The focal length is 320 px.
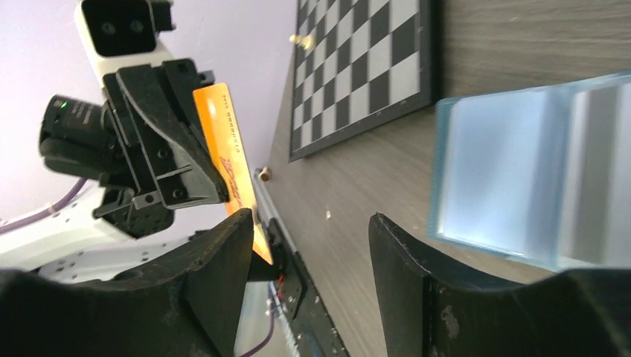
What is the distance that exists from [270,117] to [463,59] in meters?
0.547

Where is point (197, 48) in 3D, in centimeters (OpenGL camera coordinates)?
(-23.8, 26.0, -63.6)

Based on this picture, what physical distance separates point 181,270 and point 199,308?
11 mm

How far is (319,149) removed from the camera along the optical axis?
424 millimetres

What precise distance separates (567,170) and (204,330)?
18.4 cm

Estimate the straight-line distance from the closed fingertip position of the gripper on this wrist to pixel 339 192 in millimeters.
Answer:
260

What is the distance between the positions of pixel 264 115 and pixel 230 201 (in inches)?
23.04

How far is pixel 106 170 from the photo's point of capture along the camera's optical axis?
28.9 cm

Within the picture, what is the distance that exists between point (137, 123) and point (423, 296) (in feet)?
0.705

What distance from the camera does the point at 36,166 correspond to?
24.57 inches

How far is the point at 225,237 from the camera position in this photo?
0.102 m

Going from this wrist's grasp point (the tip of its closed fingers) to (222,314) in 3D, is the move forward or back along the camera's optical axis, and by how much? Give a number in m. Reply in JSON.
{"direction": "back", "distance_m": 0.052}

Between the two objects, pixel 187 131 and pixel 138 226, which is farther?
pixel 138 226

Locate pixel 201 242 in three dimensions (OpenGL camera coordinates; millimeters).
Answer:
(-36, -20, -99)

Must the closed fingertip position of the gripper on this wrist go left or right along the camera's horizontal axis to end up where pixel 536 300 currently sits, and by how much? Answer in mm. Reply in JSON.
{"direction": "right", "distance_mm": 31}

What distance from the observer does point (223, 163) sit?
6.49 inches

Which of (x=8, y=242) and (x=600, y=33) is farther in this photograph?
(x=8, y=242)

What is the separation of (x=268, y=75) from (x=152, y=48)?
18.91 inches

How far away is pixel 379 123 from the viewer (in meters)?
0.305

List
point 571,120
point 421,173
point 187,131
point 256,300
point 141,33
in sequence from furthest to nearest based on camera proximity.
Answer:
point 256,300
point 421,173
point 141,33
point 187,131
point 571,120

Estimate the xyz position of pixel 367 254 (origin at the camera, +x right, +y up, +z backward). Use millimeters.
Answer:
(53, -80, -341)

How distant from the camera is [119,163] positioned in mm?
292

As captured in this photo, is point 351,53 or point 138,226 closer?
point 138,226

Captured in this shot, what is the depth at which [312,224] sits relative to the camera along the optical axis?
1.558 feet

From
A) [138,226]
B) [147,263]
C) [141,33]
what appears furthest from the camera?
[138,226]

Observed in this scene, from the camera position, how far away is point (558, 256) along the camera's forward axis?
0.541ft

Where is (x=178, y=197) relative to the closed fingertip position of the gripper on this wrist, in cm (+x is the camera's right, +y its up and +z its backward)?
(-9.4, 0.4, -7.5)
